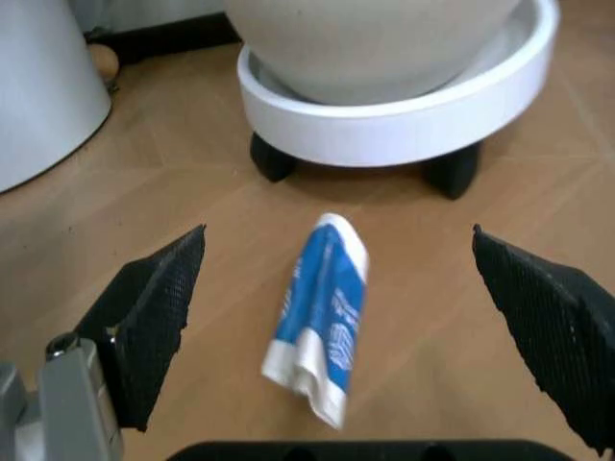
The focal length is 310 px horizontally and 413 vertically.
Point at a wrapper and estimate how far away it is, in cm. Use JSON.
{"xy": [321, 318], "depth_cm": 24.2}
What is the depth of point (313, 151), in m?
0.328
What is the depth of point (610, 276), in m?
0.268
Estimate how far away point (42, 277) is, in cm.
41.8
